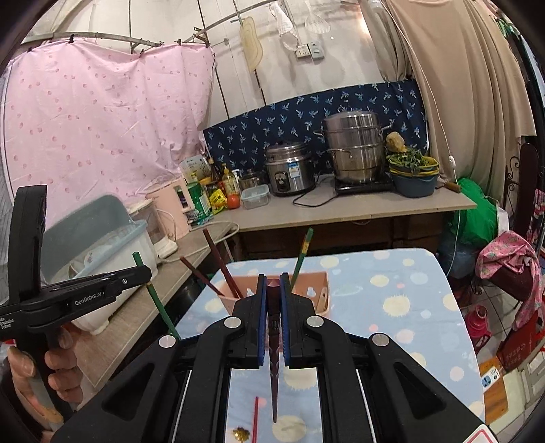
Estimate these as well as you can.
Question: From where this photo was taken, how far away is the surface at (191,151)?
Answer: ~127 centimetres

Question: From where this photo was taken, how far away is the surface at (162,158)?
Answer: ~101 centimetres

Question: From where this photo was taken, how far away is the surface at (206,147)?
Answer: ~139 centimetres

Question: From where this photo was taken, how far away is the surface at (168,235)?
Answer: ~84 centimetres

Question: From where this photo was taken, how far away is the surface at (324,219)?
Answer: ~77 centimetres

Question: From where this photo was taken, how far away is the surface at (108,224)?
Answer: ~61 centimetres

